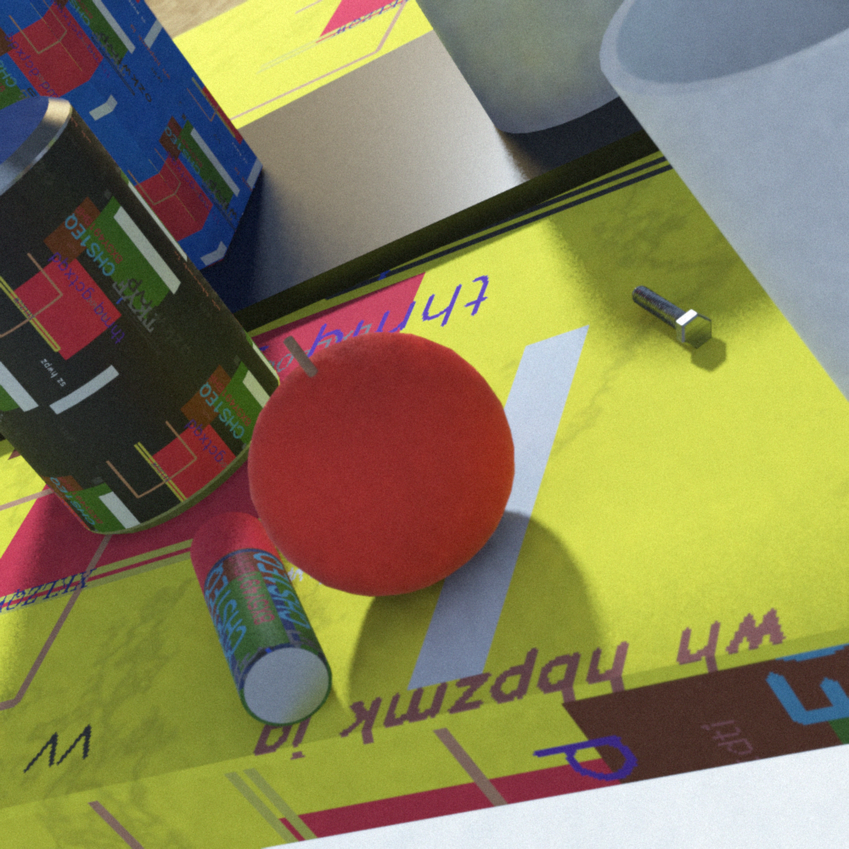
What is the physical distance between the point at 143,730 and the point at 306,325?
0.561ft

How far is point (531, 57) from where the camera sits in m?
0.531

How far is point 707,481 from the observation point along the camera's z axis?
37.6 centimetres

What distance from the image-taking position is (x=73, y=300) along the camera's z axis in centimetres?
46.8

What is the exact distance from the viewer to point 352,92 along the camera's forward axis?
679 mm

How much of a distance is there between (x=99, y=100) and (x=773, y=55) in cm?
32.7

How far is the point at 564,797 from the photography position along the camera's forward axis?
1.677 m

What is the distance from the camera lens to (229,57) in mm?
852

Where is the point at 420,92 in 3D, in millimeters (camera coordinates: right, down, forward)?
(-1, -121, 637)

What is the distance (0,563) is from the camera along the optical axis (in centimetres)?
54.8

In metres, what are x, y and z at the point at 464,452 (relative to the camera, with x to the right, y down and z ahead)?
(0.009, 0.006, 0.377)

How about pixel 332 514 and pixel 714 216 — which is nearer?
pixel 714 216

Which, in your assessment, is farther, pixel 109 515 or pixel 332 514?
pixel 109 515

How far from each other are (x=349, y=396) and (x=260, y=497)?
32 mm

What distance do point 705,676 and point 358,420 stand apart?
0.300 ft

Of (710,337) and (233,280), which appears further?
(233,280)

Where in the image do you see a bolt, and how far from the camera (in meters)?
(682, 321), 0.416 meters

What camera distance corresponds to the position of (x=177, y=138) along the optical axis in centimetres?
61.9
